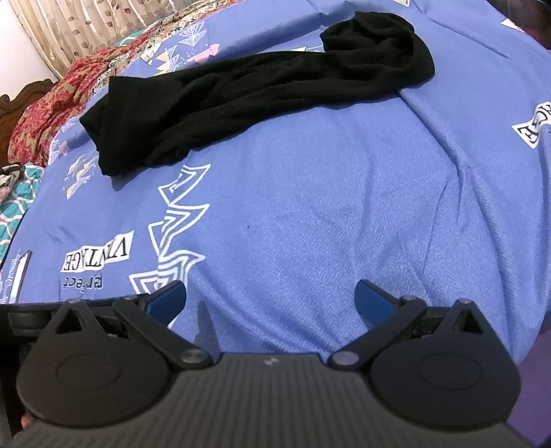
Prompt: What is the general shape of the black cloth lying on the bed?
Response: a long, bent strip

Prompt: Which is nearer to us in this shot, pixel (203, 301) or the spot at (247, 90)?
Response: pixel (203, 301)

Prompt: What's the additional depth of pixel (78, 78) compared with pixel (196, 115)? In millimeters, please. A rough figure will do. Number only.
Response: 408

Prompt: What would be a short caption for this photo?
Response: Gripper facing black cloth on blue bedspread

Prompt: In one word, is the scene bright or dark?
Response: bright

